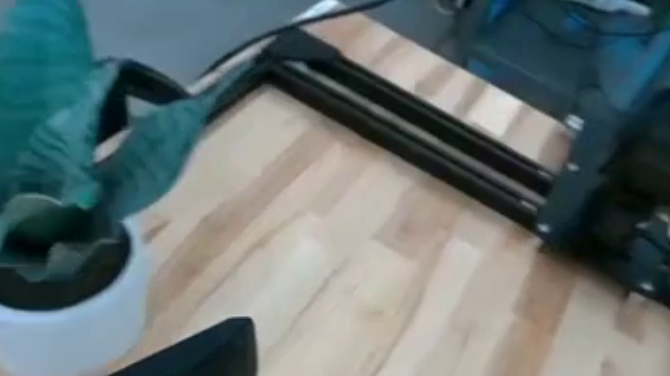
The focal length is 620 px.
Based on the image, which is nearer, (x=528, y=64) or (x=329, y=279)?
(x=329, y=279)

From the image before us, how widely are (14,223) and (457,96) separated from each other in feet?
1.708

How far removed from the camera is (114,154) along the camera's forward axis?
35.5 centimetres

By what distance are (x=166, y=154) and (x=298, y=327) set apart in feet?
0.604

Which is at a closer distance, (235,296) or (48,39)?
(48,39)

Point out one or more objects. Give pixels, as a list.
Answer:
- plant (41, 250)

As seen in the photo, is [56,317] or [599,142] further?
[599,142]

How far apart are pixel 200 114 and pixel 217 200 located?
209 mm

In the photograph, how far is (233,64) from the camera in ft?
2.093

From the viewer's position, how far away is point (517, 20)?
2.613 meters

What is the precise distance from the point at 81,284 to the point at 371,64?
0.432 metres

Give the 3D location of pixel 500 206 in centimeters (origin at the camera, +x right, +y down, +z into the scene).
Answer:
(15.9, 1.7, 58.3)

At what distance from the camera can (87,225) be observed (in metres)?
0.332

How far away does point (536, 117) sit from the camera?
70.8 cm

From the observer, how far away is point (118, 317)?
39.0 centimetres

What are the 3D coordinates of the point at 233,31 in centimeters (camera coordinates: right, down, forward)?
(-33.9, -53.4, 225.0)

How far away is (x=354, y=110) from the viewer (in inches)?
24.67

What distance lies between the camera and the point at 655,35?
9.201 ft
